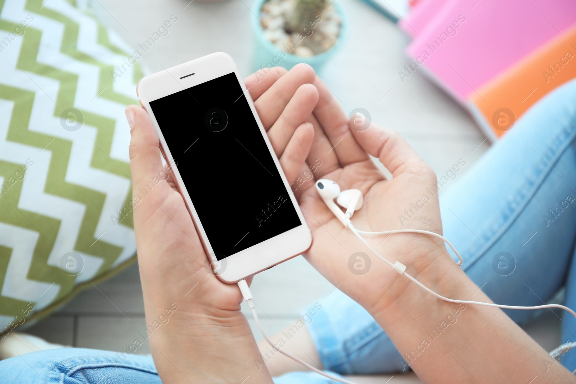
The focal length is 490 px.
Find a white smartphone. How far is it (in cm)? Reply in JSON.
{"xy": [224, 166], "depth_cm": 30.2}
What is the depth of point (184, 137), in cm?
29.7
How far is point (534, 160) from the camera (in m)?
0.346
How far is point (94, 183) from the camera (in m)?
0.333
